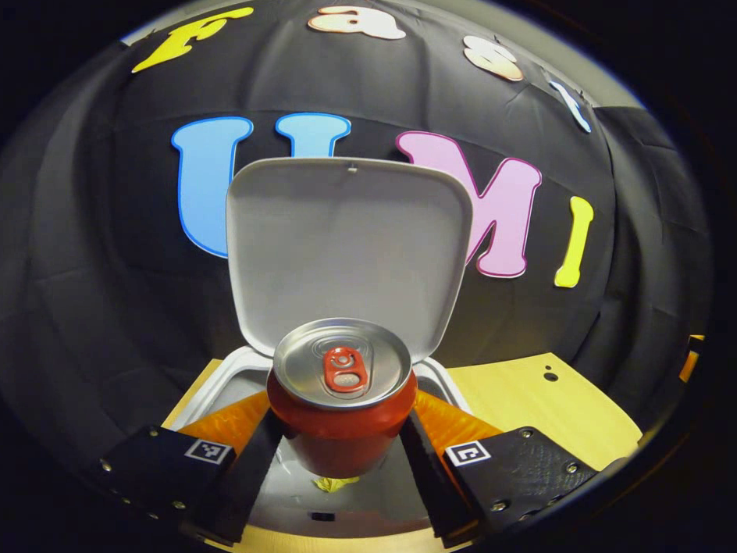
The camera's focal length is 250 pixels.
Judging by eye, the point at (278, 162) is 15 cm from the camera.
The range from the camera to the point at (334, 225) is 18 cm.
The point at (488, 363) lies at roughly 65 cm from the camera.
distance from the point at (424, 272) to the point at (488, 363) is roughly 62 cm
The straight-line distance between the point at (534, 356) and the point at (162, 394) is 125 cm.
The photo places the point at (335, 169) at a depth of 16 cm.
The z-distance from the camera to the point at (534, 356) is 69 cm.
